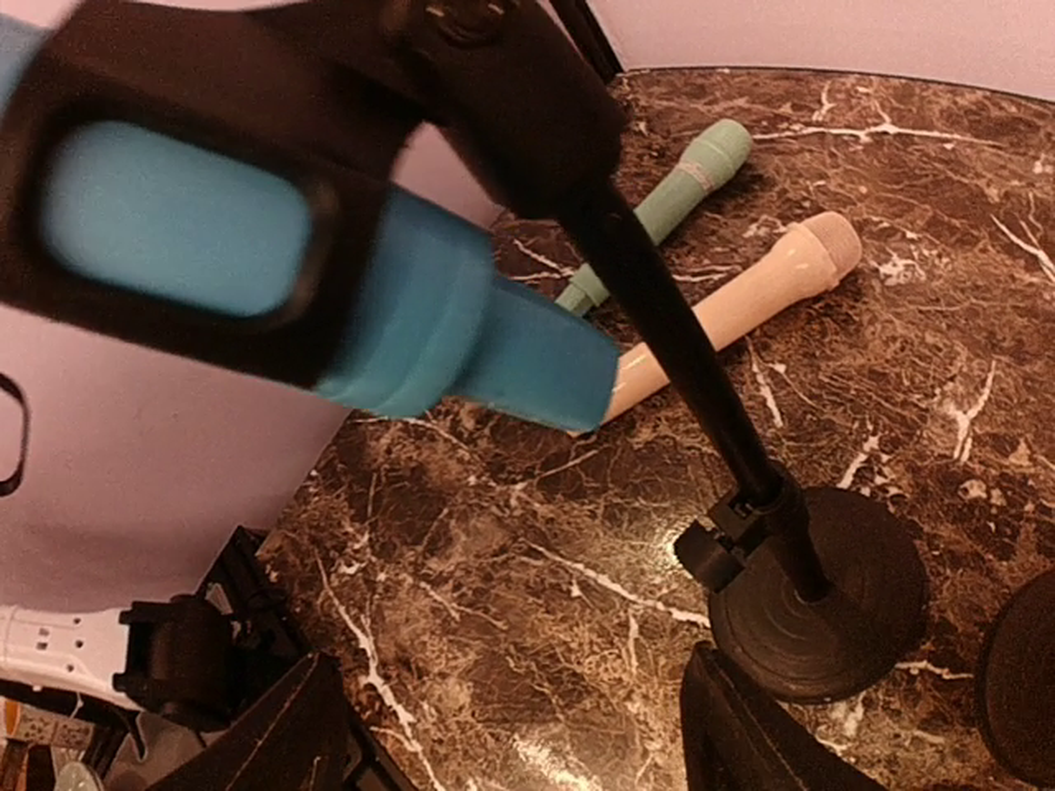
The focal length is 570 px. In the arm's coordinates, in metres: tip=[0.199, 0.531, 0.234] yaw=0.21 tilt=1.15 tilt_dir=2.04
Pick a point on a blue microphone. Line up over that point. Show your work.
Blue microphone: at (155, 215)
Going straight down, the gripper lands at: (726, 717)
Error right in the picture ≈ 0.008 m, after correcting for the viewing angle (in raw pixels, the point is left of the landing spot)
Error up in the picture ≈ 0.029 m
Picture right, in the arm's axes = (cos(yaw), sin(yaw)) = (cos(0.21), sin(0.21)) = (0.978, 0.208)
Picture up, in the arm's axes = (-sin(yaw), cos(yaw)) = (-0.208, 0.978)
Move = error right × picture right + error up × picture up = 0.008 × (0.978, 0.208) + 0.029 × (-0.208, 0.978) = (0.002, 0.030) m
Goal = tip + move = (0.199, 0.531) + (0.002, 0.030) = (0.201, 0.561) m
Distance to move = √(0.002² + 0.030²) = 0.030 m
Lined up before moving (within 0.02 m)? 0.030 ≥ 0.02, so no
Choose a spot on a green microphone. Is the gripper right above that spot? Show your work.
Green microphone: at (716, 155)
Going straight down, the gripper lands at: (726, 717)
Error right in the picture ≈ 0.088 m
Error up in the picture ≈ 0.382 m
Picture right, in the arm's axes = (cos(yaw), sin(yaw)) = (cos(0.21), sin(0.21)) = (0.978, 0.208)
Picture up, in the arm's axes = (-sin(yaw), cos(yaw)) = (-0.208, 0.978)
Move = error right × picture right + error up × picture up = 0.088 × (0.978, 0.208) + 0.382 × (-0.208, 0.978) = (0.007, 0.392) m
Goal = tip + move = (0.199, 0.531) + (0.007, 0.392) = (0.206, 0.923) m
Distance to move = √(0.007² + 0.392²) = 0.392 m
Lined up (within 0.02 m)? 0.392 ≥ 0.02, so no
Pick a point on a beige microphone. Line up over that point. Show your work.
Beige microphone: at (808, 262)
Going straight down, the gripper lands at: (726, 717)
Error right in the picture ≈ 0.110 m
Error up in the picture ≈ 0.238 m
Picture right, in the arm's axes = (cos(yaw), sin(yaw)) = (cos(0.21), sin(0.21)) = (0.978, 0.208)
Picture up, in the arm's axes = (-sin(yaw), cos(yaw)) = (-0.208, 0.978)
Move = error right × picture right + error up × picture up = 0.110 × (0.978, 0.208) + 0.238 × (-0.208, 0.978) = (0.058, 0.256) m
Goal = tip + move = (0.199, 0.531) + (0.058, 0.256) = (0.257, 0.787) m
Distance to move = √(0.058² + 0.256²) = 0.262 m
Lined up before moving (within 0.02 m)? 0.262 ≥ 0.02, so no
